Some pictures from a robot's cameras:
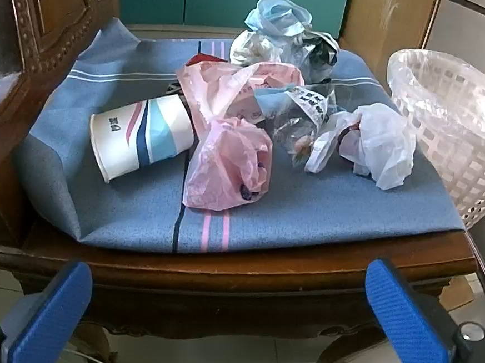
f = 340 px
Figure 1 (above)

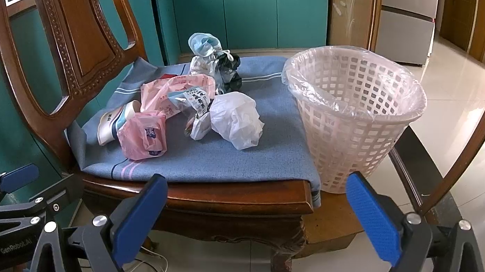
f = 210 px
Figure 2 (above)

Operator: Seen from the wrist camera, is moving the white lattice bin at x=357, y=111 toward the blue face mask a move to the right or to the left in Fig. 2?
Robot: left
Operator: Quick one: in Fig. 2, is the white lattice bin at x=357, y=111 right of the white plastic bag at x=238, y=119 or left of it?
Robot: right
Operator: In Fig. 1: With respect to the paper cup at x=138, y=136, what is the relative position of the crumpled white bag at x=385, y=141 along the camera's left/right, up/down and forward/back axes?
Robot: right 20.6 cm, down 0.4 cm, back 1.3 cm
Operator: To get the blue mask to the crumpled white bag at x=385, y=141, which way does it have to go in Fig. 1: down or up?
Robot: down
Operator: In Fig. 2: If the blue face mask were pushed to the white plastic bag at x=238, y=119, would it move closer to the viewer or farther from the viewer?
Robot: closer
